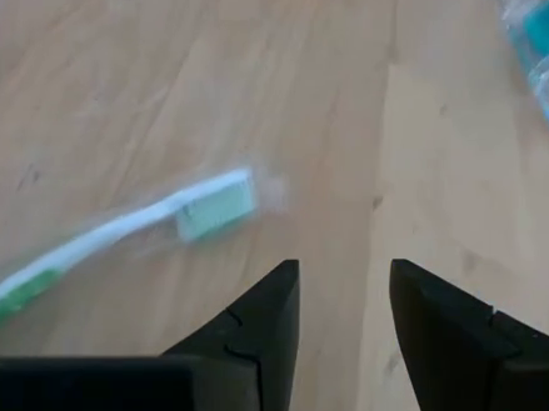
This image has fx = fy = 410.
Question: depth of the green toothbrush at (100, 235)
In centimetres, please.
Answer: 12.4

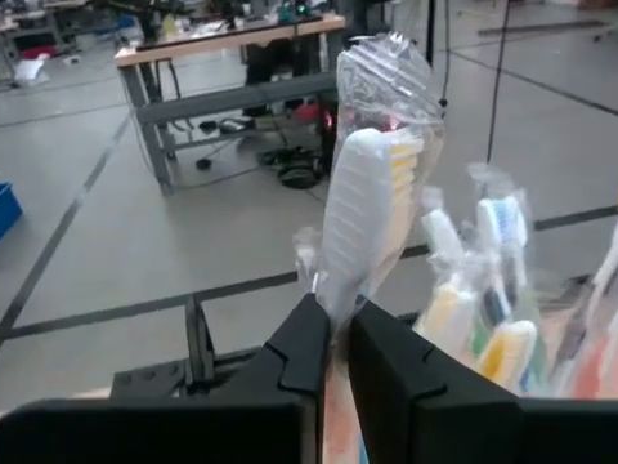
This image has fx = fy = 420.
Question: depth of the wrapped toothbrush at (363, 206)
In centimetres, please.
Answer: 9.2

